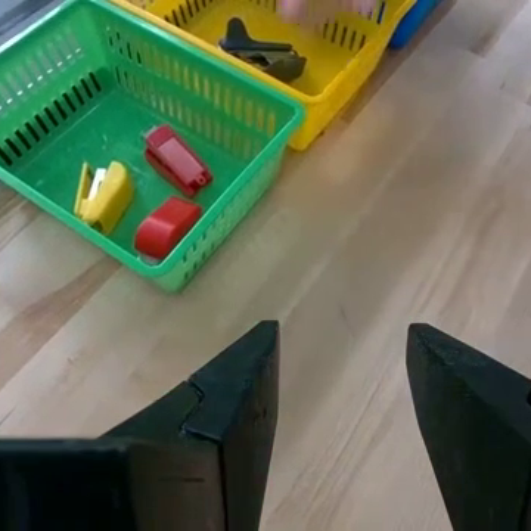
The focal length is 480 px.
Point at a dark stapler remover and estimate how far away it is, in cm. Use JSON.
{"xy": [264, 55], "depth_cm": 29.7}
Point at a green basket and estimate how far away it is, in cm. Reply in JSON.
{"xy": [49, 89], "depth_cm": 26.7}
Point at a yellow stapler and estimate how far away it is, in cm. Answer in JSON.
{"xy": [103, 192], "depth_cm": 24.8}
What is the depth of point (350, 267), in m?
0.259
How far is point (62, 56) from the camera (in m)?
0.266
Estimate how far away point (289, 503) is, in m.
0.205
